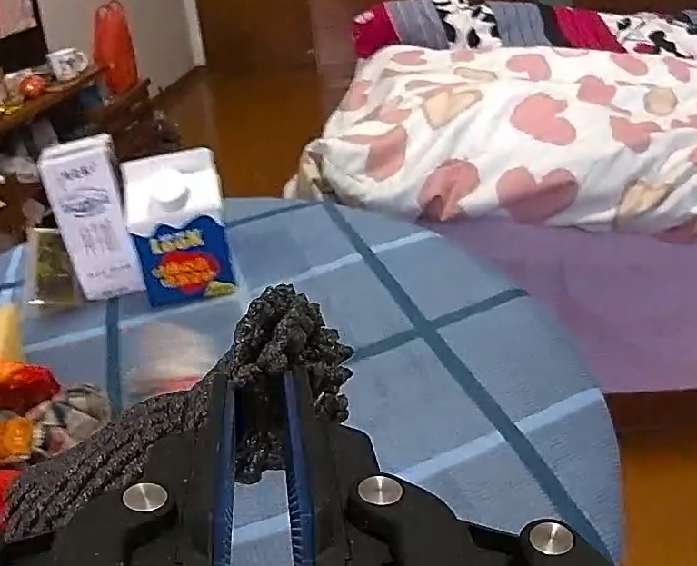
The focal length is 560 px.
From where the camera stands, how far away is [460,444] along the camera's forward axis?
0.292 m

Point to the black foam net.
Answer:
[286, 352]

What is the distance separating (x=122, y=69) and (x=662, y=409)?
200.4cm

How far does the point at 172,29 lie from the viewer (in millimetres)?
3436

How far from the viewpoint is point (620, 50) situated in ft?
4.568

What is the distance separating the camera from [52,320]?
0.415m

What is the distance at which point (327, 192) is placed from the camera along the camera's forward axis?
804 millimetres

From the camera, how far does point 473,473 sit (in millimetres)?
274

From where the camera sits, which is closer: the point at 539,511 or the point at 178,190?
the point at 539,511

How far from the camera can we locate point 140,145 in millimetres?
2093

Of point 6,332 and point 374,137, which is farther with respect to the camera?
point 374,137

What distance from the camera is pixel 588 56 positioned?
1225 mm

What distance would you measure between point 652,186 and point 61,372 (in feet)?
2.511

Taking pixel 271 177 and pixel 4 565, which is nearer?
pixel 4 565

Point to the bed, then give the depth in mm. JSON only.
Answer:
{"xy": [668, 143], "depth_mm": 737}

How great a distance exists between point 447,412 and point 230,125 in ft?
9.054

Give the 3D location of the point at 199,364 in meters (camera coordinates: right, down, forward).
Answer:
(-0.099, 0.056, 0.368)

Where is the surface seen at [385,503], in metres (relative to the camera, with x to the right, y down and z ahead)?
(0.006, 0.032, 0.077)

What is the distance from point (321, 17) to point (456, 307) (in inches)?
126.71
